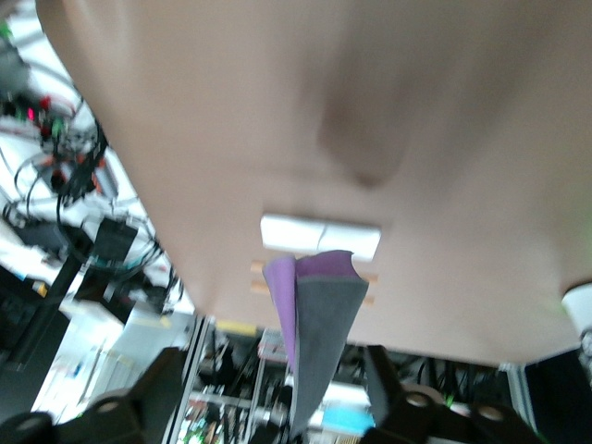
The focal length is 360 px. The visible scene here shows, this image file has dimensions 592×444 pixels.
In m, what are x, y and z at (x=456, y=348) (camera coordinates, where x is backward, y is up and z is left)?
(-1.131, -0.397, -0.503)

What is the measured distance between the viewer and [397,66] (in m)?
0.420

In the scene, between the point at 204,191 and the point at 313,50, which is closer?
the point at 313,50

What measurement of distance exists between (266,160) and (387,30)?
0.270 metres

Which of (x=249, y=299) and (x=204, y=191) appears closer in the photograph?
(x=204, y=191)

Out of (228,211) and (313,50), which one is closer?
(313,50)

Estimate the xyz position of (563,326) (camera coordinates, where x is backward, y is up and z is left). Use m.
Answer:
(-0.885, -0.256, -0.663)

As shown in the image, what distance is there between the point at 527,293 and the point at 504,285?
65mm

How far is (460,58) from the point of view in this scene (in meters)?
0.401

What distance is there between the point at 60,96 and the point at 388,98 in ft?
1.644

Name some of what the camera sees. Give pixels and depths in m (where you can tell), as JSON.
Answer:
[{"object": "rack", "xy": [368, 277]}, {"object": "towel", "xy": [325, 314], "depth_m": 0.296}]

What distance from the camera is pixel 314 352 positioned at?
0.956ft

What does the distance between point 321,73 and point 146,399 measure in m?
0.416

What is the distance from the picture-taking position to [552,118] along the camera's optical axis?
442mm

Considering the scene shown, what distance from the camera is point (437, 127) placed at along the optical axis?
48.0 cm

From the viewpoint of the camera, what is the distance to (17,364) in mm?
826

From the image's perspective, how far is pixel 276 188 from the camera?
2.094 ft

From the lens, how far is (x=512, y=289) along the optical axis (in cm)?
78.3
